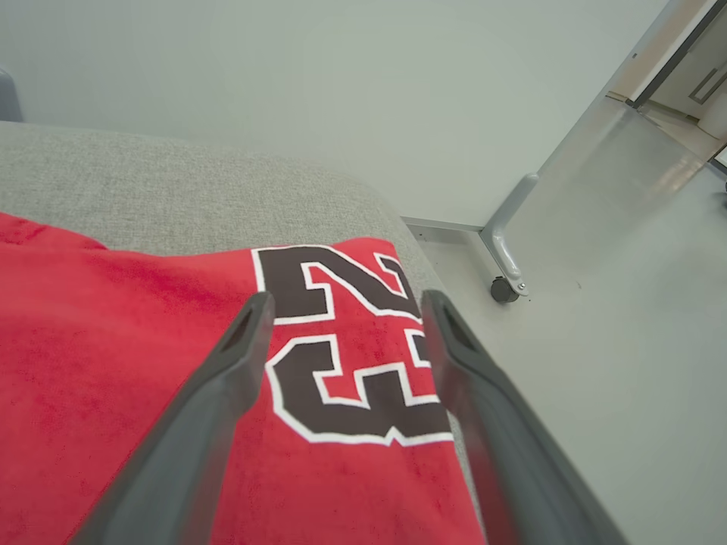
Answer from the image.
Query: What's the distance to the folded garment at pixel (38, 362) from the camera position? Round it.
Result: The camera is 4in from the folded garment at pixel (38, 362).
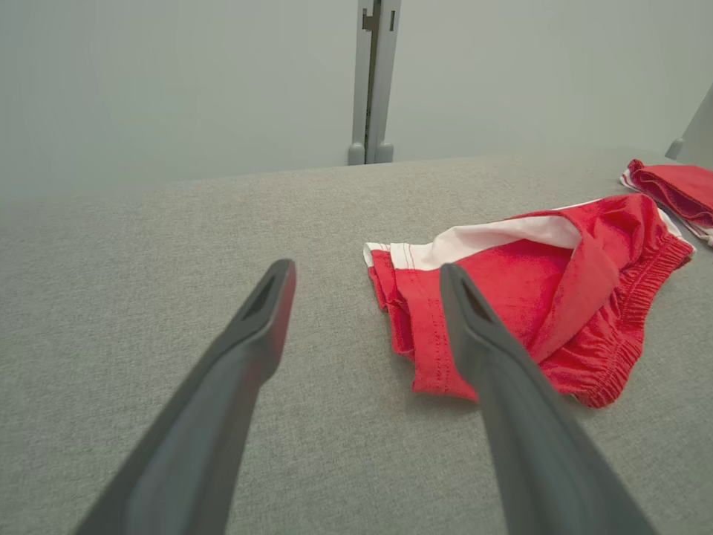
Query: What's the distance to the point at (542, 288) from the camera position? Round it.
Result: The camera is 9in from the point at (542, 288).
